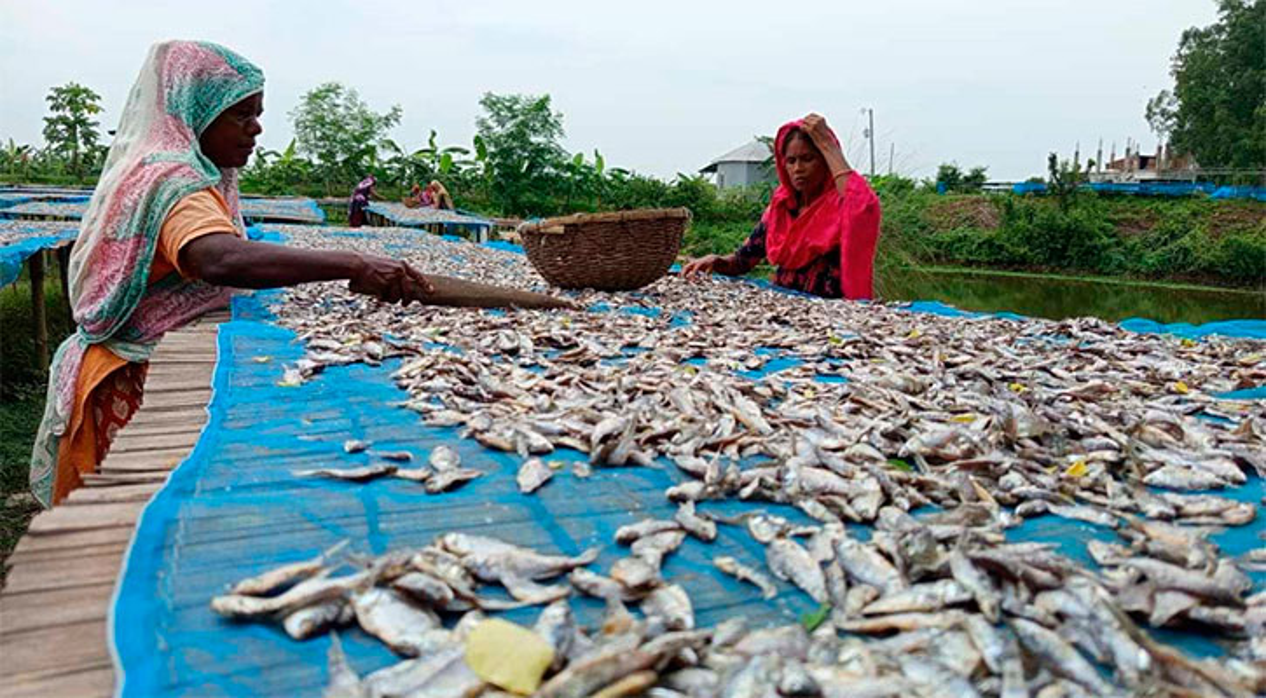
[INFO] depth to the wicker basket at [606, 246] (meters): 3.65
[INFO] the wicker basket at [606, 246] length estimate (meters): 0.51
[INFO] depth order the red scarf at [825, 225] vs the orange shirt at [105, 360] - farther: red scarf
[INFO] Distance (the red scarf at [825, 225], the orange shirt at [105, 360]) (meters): 2.66
